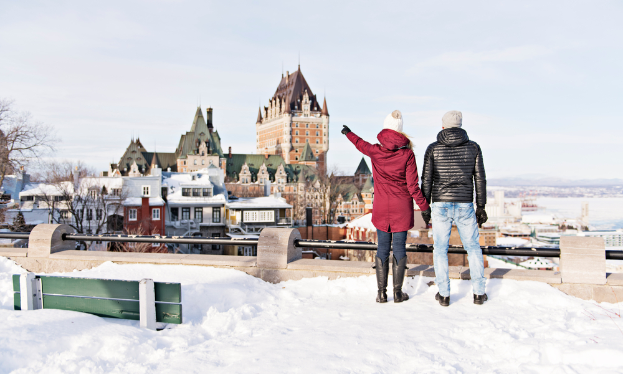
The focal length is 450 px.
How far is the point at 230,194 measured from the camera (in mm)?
73188

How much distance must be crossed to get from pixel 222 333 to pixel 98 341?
976 mm

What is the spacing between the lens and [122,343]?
3396 mm

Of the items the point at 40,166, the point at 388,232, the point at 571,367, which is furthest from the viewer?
the point at 40,166

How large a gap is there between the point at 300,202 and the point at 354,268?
6822cm

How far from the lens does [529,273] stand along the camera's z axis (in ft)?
17.1

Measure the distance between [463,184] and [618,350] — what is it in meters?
1.91

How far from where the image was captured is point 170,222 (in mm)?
47531

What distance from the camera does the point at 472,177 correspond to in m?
4.59

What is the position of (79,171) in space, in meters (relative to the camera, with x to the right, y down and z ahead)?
(-25.32, -1.73, 49.41)

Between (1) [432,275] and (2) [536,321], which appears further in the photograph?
(1) [432,275]

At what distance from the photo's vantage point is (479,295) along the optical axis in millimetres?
4594

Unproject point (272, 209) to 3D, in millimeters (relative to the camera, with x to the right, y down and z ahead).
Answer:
(-4394, 2496, 51094)

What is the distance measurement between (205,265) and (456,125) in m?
3.61

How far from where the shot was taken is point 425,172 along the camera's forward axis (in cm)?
468

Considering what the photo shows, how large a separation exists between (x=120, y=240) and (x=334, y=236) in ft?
121

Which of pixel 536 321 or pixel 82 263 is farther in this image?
pixel 82 263

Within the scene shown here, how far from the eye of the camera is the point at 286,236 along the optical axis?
5.81m

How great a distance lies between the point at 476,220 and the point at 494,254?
0.66 meters

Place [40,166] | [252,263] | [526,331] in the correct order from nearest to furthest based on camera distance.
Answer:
[526,331], [252,263], [40,166]

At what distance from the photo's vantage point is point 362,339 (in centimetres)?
363

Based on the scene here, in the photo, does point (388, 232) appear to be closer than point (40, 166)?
Yes

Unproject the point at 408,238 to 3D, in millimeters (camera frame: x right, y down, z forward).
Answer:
(5991, 3179, 28000)
